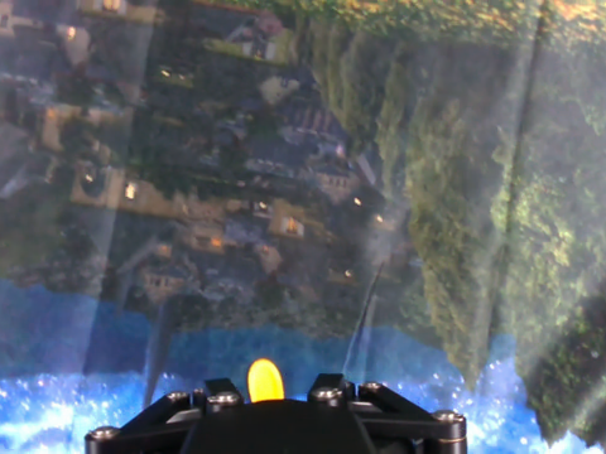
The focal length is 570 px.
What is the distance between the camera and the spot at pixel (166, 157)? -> 29.3 cm
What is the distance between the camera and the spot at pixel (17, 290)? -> 28.3 cm
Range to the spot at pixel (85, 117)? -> 28.9 cm
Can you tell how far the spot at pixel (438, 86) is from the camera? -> 30.8 cm
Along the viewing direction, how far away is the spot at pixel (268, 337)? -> 29.5 cm
